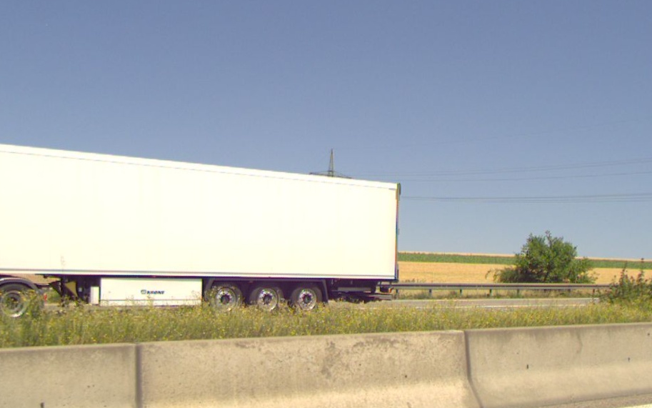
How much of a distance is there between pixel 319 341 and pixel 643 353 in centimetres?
487

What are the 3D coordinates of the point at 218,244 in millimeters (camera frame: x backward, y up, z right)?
(-18840, -1035, -2909)

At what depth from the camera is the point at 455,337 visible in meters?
7.27

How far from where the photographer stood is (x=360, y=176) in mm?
21537

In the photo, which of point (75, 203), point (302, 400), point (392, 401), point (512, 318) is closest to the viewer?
point (302, 400)

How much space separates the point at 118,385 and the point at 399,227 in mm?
17416

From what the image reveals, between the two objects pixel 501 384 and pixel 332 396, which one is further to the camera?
pixel 501 384

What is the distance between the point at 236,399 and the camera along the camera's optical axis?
5.77m

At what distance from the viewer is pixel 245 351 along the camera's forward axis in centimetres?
591

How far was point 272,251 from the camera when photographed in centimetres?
1971

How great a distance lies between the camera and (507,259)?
167ft

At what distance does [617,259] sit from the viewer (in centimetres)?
1411

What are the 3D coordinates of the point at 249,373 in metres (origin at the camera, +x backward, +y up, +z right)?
(-5.88, -1.39, -0.65)

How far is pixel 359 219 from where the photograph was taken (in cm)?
2144

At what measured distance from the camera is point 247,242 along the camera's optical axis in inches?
760

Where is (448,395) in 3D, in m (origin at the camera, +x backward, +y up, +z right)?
(-6.93, -1.83, 1.22)

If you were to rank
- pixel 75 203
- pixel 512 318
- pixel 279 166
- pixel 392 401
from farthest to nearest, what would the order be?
pixel 279 166
pixel 75 203
pixel 512 318
pixel 392 401

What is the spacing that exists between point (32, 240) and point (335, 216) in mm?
8608

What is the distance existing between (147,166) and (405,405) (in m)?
12.7

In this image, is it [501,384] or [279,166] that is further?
[279,166]

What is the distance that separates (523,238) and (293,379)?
47311 mm

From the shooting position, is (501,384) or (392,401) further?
(501,384)

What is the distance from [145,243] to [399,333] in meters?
12.1
